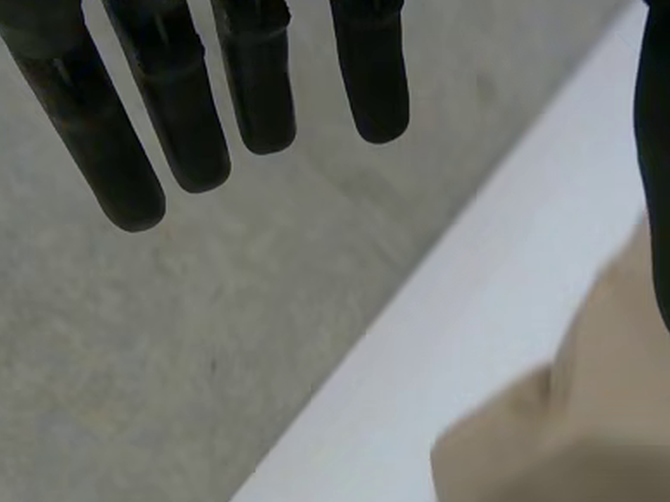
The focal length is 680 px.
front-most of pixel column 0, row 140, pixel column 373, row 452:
pixel column 373, row 452
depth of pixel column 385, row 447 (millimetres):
472
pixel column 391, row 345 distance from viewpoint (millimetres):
617
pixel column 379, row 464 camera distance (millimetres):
462
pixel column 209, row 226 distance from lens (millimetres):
665
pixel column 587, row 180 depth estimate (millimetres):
538
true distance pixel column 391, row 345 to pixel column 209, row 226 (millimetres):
209
